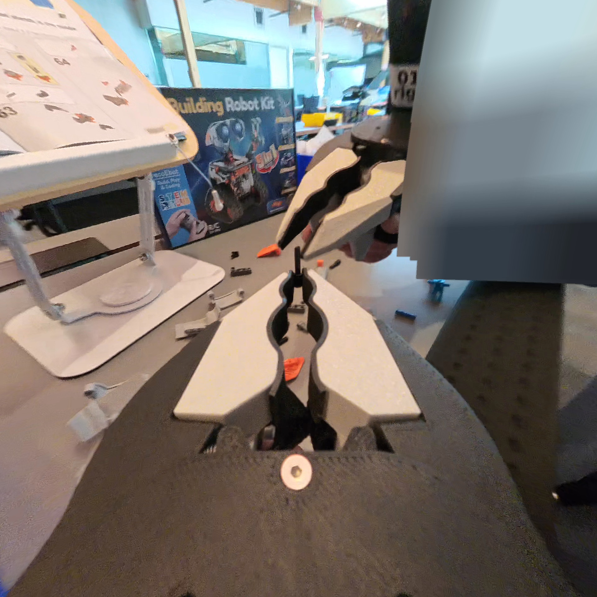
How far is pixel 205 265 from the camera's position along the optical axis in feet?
1.324

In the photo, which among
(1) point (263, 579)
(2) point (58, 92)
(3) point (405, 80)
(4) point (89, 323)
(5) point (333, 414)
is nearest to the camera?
(1) point (263, 579)

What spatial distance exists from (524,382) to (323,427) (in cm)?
17.6

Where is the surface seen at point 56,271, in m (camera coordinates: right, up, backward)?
(-0.389, 0.043, -0.403)

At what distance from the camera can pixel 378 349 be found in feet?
0.270

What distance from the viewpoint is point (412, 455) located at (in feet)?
0.181

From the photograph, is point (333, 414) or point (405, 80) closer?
point (333, 414)

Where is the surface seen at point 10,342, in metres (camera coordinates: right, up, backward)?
(-0.323, -0.049, -0.282)

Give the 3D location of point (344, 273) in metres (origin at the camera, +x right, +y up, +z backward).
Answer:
(0.072, 0.039, -0.387)

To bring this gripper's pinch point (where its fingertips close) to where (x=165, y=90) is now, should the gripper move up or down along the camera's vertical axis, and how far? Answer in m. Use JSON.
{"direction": "up", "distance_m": 0.281}

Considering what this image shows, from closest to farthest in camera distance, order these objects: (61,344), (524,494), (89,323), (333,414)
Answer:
(333,414)
(524,494)
(61,344)
(89,323)

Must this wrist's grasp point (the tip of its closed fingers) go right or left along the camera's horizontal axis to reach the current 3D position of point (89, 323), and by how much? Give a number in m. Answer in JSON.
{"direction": "left", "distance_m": 0.250}

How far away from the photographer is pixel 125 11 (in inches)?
187.06

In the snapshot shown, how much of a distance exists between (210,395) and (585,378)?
1.690 meters

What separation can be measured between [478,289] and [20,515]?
1.511ft

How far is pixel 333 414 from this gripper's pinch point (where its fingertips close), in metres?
0.095

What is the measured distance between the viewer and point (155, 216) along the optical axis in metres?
0.414

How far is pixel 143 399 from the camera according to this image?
67mm

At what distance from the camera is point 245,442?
0.057 metres

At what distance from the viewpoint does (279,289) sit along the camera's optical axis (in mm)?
113

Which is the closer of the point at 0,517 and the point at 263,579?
the point at 263,579

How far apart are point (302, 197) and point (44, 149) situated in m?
0.213

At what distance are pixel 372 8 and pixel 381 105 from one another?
10.803 ft

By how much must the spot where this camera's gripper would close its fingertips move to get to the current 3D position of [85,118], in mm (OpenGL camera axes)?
(-199, 152, -82)

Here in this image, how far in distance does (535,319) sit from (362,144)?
26.4cm

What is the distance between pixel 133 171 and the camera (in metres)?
0.267

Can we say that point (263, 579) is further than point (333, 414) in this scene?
No
